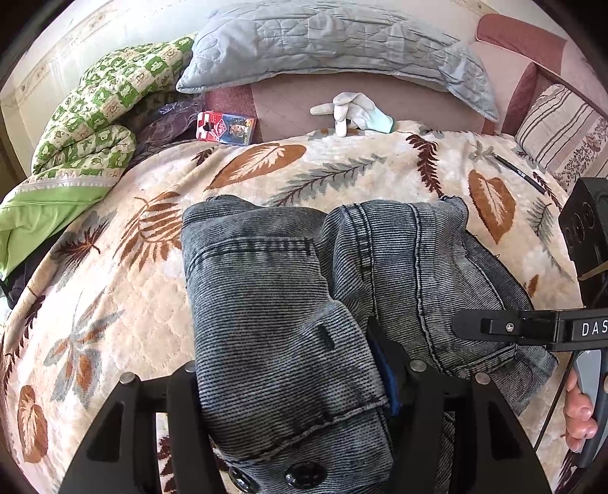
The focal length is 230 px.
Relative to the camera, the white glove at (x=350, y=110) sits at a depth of 38.0 cm.
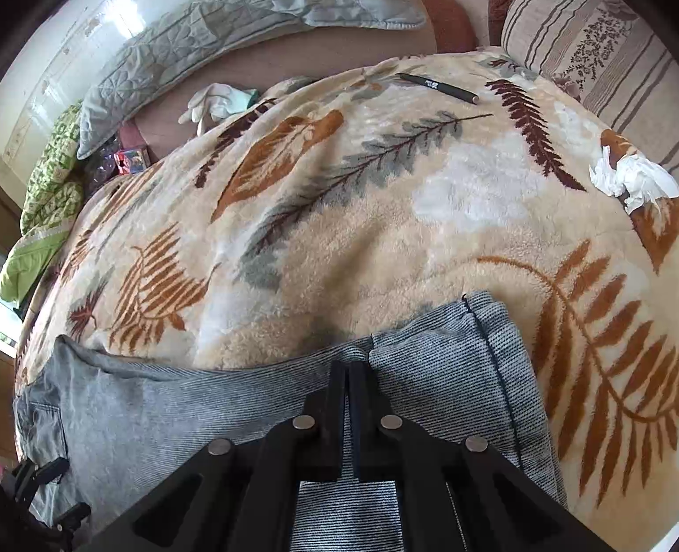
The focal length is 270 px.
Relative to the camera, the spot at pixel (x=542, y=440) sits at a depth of 7.0 cm.
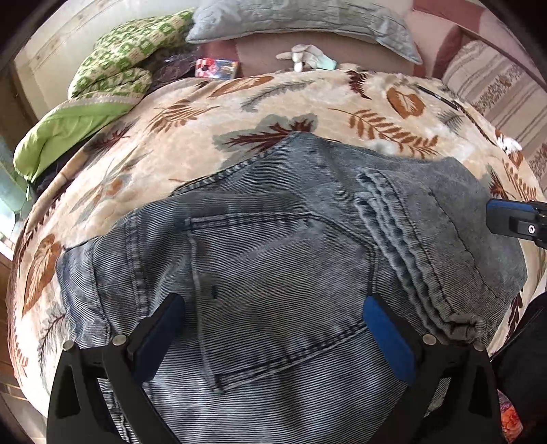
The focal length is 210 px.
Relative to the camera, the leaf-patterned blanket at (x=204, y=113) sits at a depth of 31.4 cm.
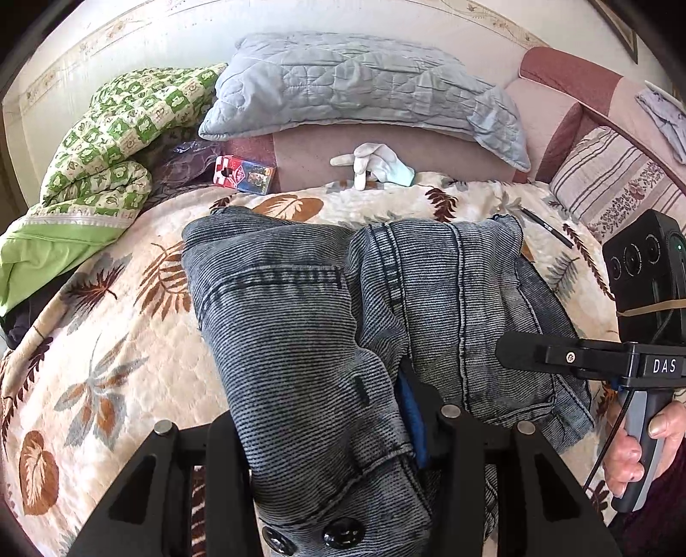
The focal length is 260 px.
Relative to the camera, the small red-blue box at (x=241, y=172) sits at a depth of 42.9 cm.
